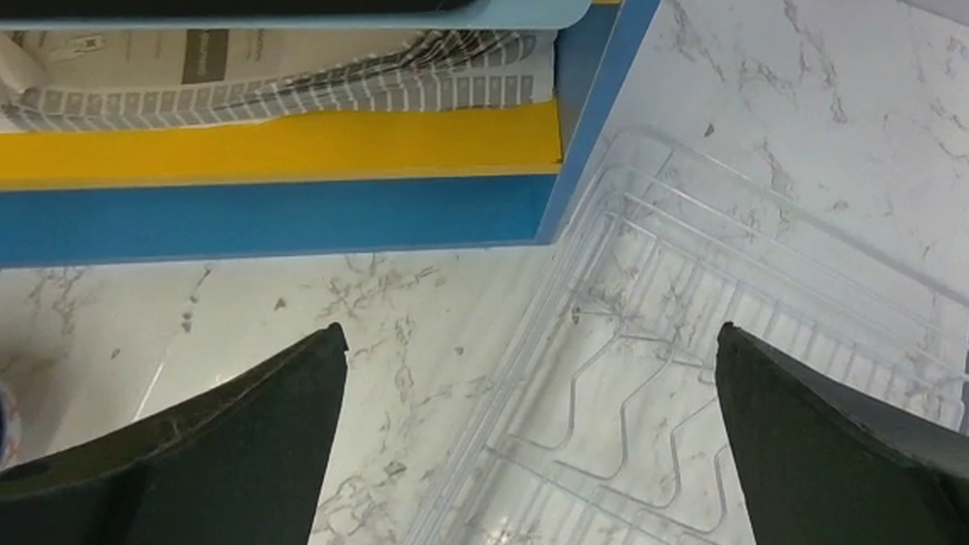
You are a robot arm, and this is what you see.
the dish rack located at column 583, row 530 left-right offset:
Right 3.1 centimetres.
gripper advance to level with the dish rack located at column 583, row 530:
5.4 centimetres.
